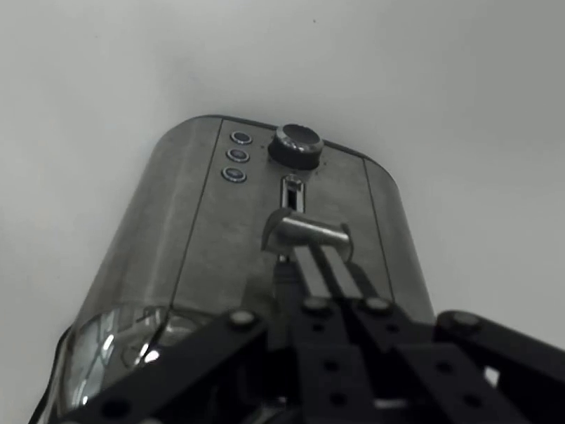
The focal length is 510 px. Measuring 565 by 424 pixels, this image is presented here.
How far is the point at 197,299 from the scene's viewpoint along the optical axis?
18.5cm

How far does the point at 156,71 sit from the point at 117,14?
0.04 meters

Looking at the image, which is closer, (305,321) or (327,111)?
(305,321)

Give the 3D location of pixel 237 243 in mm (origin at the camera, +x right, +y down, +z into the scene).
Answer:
(-19, 13, 215)

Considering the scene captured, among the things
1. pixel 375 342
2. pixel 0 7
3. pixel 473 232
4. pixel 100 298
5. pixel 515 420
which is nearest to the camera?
pixel 515 420

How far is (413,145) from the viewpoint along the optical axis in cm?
32.3

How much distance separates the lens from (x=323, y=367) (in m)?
0.10

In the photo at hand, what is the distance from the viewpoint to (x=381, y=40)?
0.29m

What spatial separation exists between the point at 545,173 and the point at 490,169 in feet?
0.10

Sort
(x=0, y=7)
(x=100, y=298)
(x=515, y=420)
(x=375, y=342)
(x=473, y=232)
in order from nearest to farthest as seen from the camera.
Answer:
(x=515, y=420)
(x=375, y=342)
(x=100, y=298)
(x=0, y=7)
(x=473, y=232)

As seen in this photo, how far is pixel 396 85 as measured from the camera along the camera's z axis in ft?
1.00

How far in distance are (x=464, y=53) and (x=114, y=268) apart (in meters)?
0.22

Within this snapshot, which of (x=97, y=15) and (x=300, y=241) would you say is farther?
(x=97, y=15)

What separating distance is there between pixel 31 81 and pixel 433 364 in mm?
293

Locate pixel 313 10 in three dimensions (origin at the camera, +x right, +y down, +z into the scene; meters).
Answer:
(0.016, -0.109, 0.286)

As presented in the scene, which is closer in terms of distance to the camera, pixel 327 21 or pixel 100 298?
pixel 100 298

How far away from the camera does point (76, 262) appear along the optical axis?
1.203 ft

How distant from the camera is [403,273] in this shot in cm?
22.8

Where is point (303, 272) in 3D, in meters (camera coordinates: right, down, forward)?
(0.006, 0.018, 0.153)

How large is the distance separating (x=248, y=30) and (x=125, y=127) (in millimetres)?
97

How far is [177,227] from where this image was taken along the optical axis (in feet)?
0.71

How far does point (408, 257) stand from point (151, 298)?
121 mm

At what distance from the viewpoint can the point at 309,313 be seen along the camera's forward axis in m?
0.13
